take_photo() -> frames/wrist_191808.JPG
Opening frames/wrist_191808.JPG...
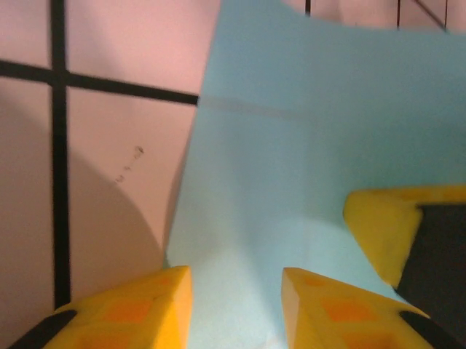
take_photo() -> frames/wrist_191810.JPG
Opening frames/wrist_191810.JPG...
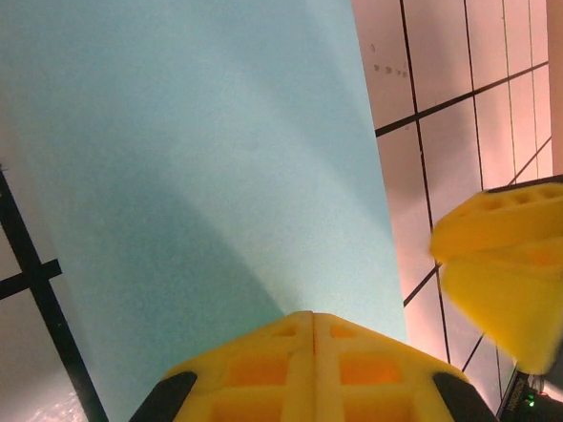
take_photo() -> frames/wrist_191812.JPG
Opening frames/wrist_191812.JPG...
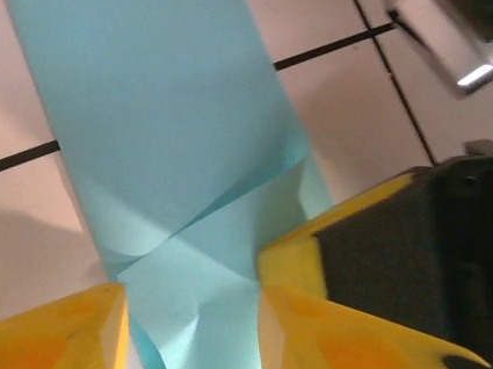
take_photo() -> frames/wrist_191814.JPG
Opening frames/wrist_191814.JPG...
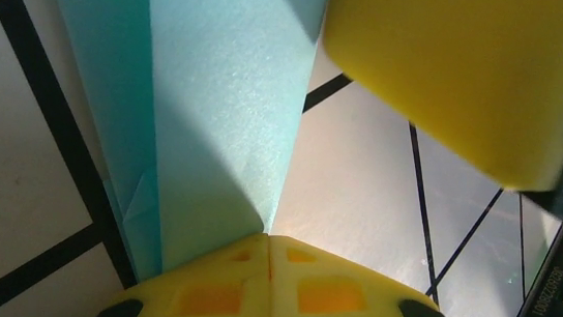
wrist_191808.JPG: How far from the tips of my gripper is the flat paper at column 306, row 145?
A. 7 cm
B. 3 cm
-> A. 7 cm
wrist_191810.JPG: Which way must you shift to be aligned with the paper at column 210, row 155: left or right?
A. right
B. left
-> B. left
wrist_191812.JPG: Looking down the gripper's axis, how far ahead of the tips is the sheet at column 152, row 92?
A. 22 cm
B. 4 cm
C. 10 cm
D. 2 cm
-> C. 10 cm
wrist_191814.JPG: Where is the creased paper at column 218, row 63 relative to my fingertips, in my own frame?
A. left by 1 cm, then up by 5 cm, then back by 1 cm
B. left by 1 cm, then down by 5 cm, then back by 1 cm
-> A. left by 1 cm, then up by 5 cm, then back by 1 cm
